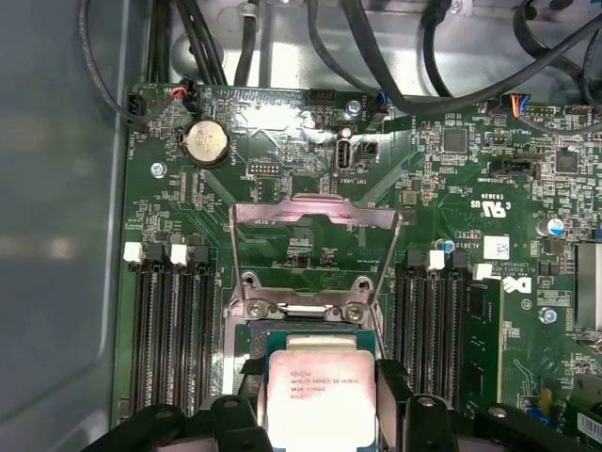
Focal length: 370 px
- viewer distance to the motherboard at (x=451, y=188): 0.187 meters.
- deeper object, point (x=267, y=178) vs point (x=64, y=100): Point (x=267, y=178).
- the motherboard at (x=451, y=188) ↔ point (x=491, y=257) distance: 0.040 meters.
- direct distance point (x=600, y=316)–point (x=267, y=178): 0.174 meters.
- distance from point (x=64, y=100) to point (x=435, y=116): 0.164 meters.
- lens-to-point (x=218, y=107) distance: 0.186 meters.
- point (x=130, y=238) observed depth: 0.181 meters.
- lens-to-point (x=491, y=257) distance: 0.185 meters.
